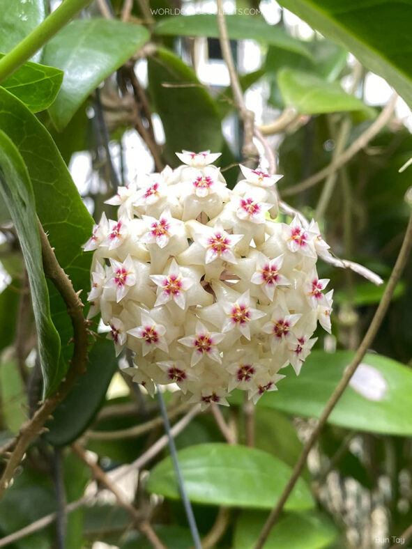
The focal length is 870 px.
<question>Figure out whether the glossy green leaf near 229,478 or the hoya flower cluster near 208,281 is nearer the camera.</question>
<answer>The hoya flower cluster.</answer>
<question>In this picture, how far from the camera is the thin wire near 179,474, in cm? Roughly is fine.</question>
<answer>Around 32 cm.</answer>
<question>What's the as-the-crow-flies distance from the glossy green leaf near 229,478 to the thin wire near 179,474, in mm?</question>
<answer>Close to 40 mm.</answer>
